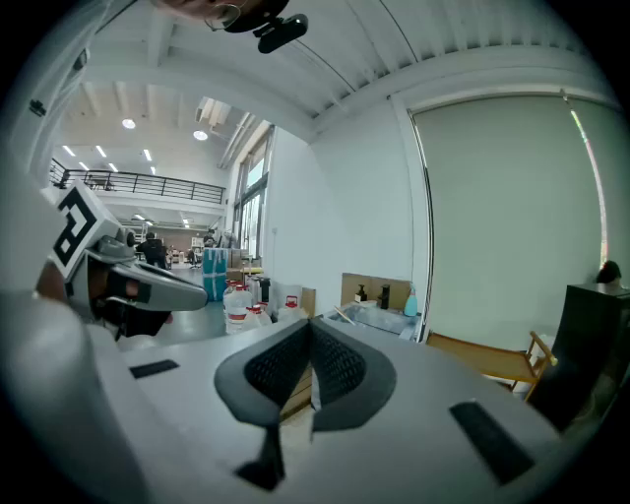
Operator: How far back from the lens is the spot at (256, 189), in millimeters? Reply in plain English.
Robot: In this image, the depth of the spot at (256, 189) is roughly 3706 millimeters.
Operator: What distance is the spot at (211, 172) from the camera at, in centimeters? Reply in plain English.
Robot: The camera sees the spot at (211, 172) at a depth of 511.0 centimeters.
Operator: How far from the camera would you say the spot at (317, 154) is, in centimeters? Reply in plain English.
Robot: The spot at (317, 154) is at a depth of 168.1 centimeters.
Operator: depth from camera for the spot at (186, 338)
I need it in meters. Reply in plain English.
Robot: The camera sees the spot at (186, 338) at a depth of 1.251 meters.
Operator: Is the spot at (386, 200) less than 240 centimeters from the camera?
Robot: Yes
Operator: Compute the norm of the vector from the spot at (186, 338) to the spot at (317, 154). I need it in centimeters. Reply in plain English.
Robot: The spot at (186, 338) and the spot at (317, 154) sit about 274.5 centimeters from each other.
